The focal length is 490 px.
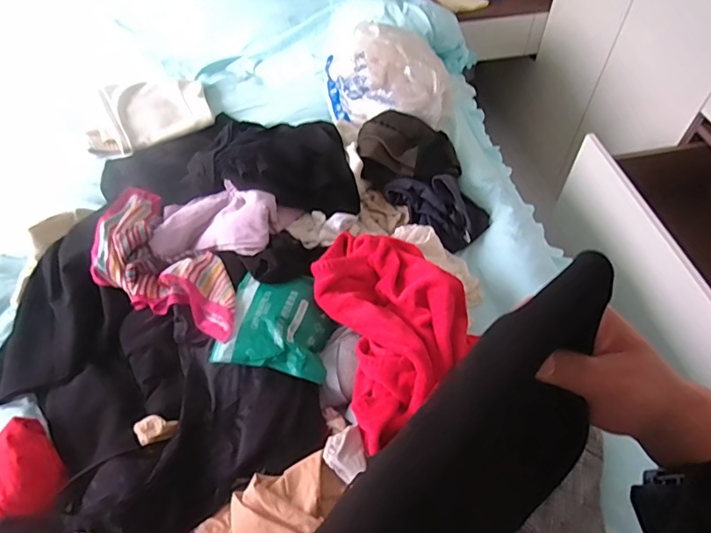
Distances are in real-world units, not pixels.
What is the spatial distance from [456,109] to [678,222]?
80.4 centimetres

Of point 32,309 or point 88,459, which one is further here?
point 32,309

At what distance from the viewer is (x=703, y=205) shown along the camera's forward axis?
1382mm

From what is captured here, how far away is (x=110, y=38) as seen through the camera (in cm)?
138.6

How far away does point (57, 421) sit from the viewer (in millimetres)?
782

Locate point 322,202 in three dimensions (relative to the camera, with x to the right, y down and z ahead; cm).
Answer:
(-6.8, -13.3, 101.5)

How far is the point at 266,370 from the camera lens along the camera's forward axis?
78.5 cm

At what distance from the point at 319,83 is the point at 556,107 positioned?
1131 millimetres

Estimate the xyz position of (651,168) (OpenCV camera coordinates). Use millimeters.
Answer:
(895, -297, 1467)

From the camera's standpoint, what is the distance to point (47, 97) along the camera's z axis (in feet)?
4.200

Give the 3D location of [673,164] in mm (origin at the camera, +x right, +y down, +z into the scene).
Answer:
(911, -292, 1391)

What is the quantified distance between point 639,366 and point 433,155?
910 mm

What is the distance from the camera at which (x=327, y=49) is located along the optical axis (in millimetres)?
1394

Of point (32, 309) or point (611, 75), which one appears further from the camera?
point (611, 75)

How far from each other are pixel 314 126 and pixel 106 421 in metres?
0.722

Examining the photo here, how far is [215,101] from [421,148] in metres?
0.609

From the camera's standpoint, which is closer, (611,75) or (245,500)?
(245,500)

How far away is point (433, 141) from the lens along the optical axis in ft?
3.734

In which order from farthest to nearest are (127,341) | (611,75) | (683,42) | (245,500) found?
1. (611,75)
2. (683,42)
3. (127,341)
4. (245,500)

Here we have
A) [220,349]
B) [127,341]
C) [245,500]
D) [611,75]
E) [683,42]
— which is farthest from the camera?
[611,75]

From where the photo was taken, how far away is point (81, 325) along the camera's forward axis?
2.841 ft

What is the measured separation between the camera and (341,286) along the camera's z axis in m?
0.916

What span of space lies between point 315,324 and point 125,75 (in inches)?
37.95
